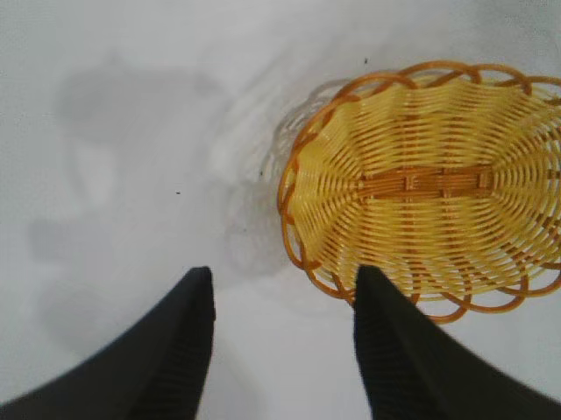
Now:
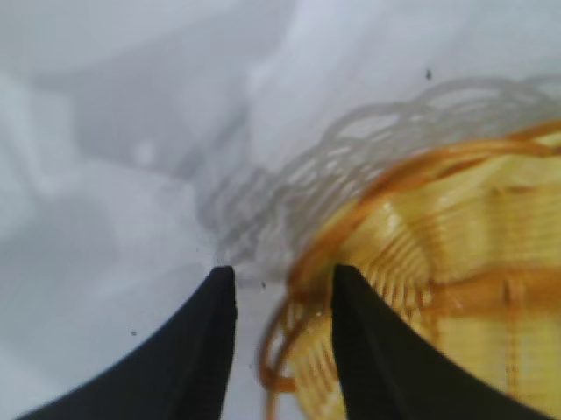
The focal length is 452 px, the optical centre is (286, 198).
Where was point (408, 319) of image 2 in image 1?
[351, 199]
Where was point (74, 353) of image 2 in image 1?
[142, 204]
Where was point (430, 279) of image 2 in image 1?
[362, 174]
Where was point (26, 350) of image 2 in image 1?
[114, 197]
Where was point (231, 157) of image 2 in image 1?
[257, 91]
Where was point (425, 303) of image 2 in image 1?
[360, 189]
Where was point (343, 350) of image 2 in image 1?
on the gripper
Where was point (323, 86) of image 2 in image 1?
[312, 58]
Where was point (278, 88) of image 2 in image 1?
[287, 56]
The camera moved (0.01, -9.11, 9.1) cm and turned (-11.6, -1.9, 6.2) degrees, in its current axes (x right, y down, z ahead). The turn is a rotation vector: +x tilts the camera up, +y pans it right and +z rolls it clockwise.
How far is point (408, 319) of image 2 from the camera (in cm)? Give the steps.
Same point in image 1: (351, 199)
Lens distortion: small
Corrected for the turn = (351, 199) rotated by (11.6, 1.9, -6.2) degrees = (363, 98)
Parallax in y = 98 - 319 = -221 px
Pixels from centre = 98 - 198 = -100 px
Depth = (focal length * move down - pixels from centre * move ahead) / parallax = (452 * (-9.11) - (-100) * 9.1) / (-221) = (-4117.72 - (-910)) / (-221) = -3207.72 / (-221) = 14.5 cm
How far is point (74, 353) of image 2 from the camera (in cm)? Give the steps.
Same point in image 1: (142, 204)
Lens distortion: small
Corrected for the turn = (142, 204) rotated by (11.6, 1.9, -6.2) degrees = (153, 127)
Parallax in y = 127 - 353 = -226 px
Pixels from centre = 127 - 198 = -71 px
Depth = (focal length * move down - pixels from centre * move ahead) / parallax = (452 * (-9.11) - (-71) * 9.1) / (-226) = (-4117.72 - (-646.1)) / (-226) = -3471.62 / (-226) = 15.4 cm
